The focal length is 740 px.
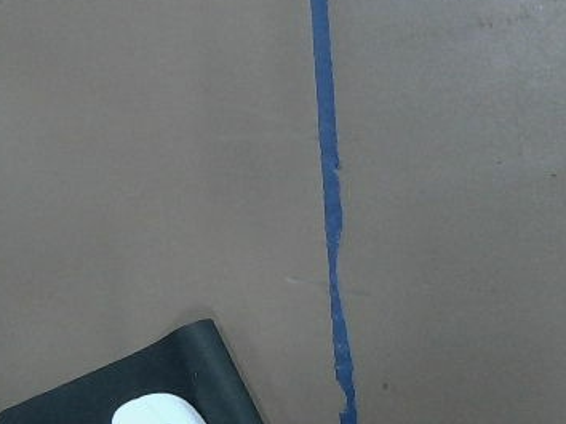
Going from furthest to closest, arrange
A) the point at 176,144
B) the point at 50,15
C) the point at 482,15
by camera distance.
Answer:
1. the point at 50,15
2. the point at 176,144
3. the point at 482,15

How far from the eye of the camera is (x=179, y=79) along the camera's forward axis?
45.1cm

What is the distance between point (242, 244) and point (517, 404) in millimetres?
170

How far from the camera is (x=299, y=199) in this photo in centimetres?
41.3

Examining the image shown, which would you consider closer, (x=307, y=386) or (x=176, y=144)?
(x=307, y=386)

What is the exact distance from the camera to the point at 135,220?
443mm

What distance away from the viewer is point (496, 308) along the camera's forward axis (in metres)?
0.37

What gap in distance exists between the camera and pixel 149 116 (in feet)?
1.49

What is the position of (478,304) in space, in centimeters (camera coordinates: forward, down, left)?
(37.2, 4.7, -10.0)

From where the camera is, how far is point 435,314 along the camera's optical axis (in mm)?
378

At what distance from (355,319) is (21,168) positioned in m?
0.23

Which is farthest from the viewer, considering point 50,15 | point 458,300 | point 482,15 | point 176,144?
point 50,15

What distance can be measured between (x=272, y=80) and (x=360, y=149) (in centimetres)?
6.8

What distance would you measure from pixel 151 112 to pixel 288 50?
0.300 feet

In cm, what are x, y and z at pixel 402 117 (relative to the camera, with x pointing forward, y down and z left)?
(40.4, -5.1, -6.5)

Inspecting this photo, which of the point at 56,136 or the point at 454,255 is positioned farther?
the point at 56,136

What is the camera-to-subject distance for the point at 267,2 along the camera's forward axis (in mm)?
443

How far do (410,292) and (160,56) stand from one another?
20.9 centimetres

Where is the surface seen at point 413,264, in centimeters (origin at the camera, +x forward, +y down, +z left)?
(38.7, 2.8, -6.9)

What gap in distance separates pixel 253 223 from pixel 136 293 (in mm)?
81

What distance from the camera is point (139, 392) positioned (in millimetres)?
416

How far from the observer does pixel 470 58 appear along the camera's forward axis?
1.308ft

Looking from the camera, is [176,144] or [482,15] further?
[176,144]
